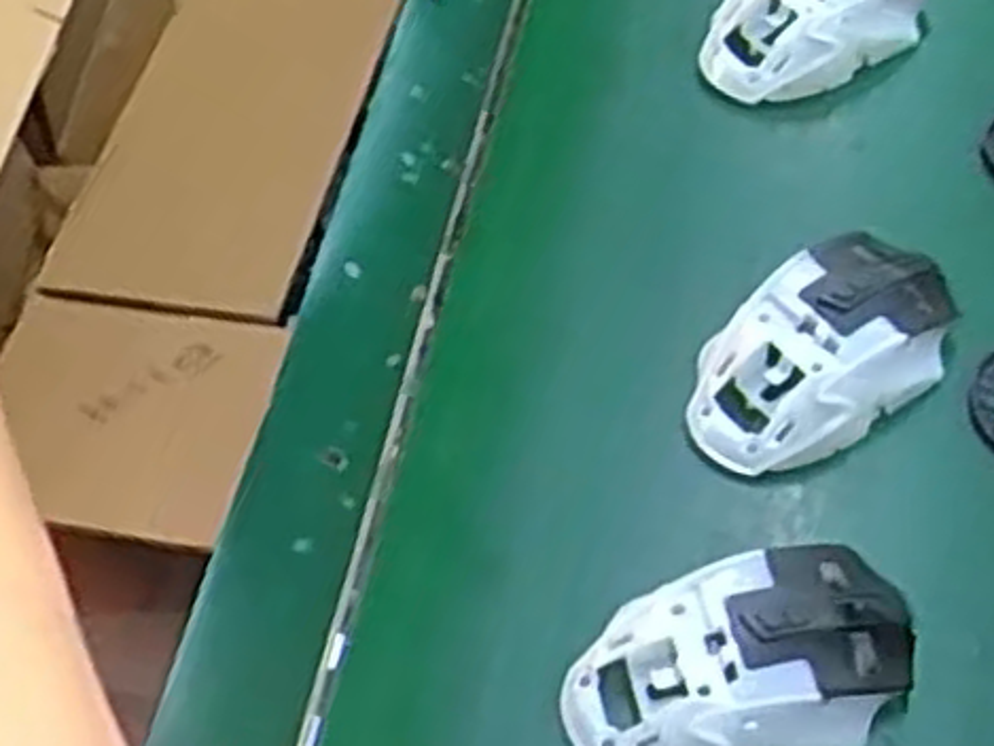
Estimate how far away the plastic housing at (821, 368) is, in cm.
52.0
